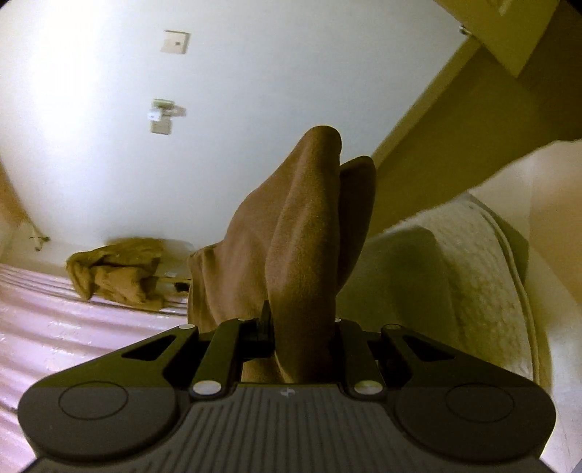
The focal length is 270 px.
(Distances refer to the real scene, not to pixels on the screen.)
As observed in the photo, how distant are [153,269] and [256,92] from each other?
132.7 centimetres

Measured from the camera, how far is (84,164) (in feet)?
3.442

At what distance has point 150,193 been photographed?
134.4cm

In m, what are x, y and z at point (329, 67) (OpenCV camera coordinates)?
(0.143, -0.685, 0.849)

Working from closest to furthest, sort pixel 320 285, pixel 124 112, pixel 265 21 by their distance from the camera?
pixel 320 285
pixel 265 21
pixel 124 112

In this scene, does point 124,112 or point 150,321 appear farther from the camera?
point 150,321

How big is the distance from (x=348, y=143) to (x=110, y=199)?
135.1 cm

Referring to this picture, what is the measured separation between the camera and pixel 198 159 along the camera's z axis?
1.194m

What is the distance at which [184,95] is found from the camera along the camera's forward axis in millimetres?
886

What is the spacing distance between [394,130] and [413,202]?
353 mm

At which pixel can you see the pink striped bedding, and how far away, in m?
(73, 320), 1.394 m

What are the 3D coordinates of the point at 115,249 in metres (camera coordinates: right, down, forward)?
(-1.183, -0.001, 1.547)

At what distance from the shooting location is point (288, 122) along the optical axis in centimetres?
107.6

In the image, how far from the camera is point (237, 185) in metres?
1.391

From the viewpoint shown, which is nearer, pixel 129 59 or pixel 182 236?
pixel 129 59

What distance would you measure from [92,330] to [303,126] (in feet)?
6.029

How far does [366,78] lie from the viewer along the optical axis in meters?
0.891

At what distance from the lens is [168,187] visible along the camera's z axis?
1326 millimetres
